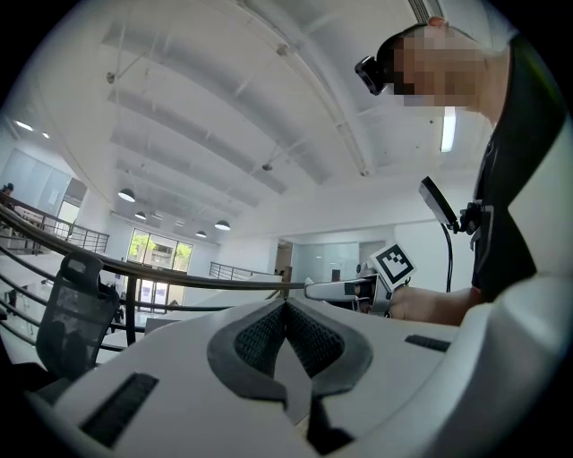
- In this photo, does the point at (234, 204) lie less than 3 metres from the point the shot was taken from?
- No.
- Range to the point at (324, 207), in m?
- 3.58 metres.
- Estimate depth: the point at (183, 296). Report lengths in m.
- 6.13 metres.
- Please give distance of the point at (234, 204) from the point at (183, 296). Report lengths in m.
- 6.10 metres.
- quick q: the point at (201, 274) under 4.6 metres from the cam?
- No.
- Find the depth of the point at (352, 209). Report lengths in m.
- 3.12 metres.
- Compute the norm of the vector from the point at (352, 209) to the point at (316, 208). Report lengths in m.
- 0.99 metres.
